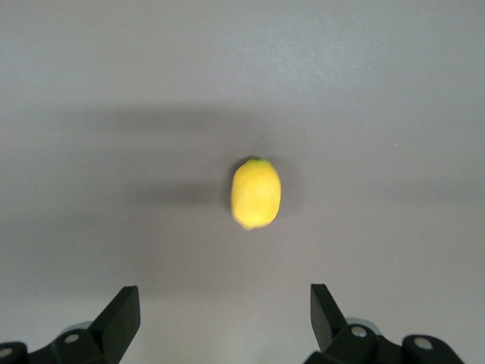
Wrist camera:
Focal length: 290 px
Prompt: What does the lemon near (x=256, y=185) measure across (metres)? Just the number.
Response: 0.060

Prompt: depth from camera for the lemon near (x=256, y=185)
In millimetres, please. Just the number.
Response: 345

